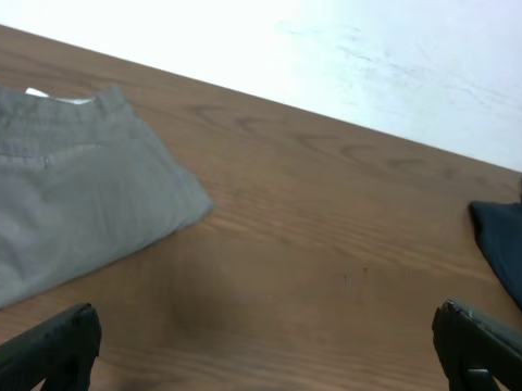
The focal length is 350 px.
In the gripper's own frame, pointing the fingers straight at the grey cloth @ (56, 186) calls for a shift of 24 cm to the left and 9 cm down.
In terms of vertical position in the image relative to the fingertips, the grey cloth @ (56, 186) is further up.
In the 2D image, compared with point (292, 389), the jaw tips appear higher.
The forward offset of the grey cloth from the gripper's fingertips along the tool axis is 29 cm.
